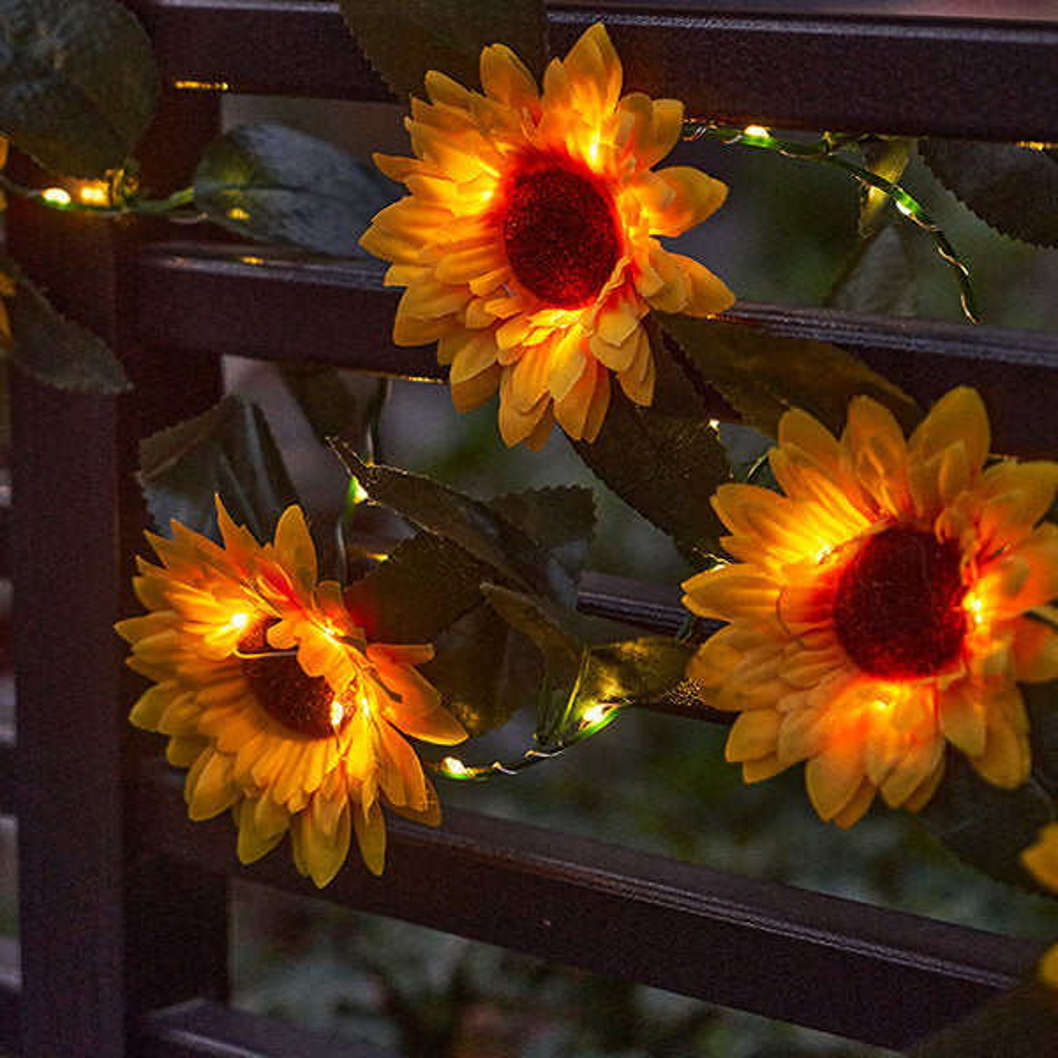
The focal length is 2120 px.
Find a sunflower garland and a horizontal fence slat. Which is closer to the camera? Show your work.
Sunflower garland: pixel (542, 237), depth ≈ 47.0 cm
Horizontal fence slat: pixel (640, 916), depth ≈ 54.5 cm
Comparison: 47.0 < 54.5
Answer: sunflower garland
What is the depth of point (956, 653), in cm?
43.7
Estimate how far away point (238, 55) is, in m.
0.55
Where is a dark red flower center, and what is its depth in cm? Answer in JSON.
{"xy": [901, 603], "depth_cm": 44.1}
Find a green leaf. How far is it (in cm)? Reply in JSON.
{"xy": [782, 374], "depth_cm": 46.4}
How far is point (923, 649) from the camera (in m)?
0.44
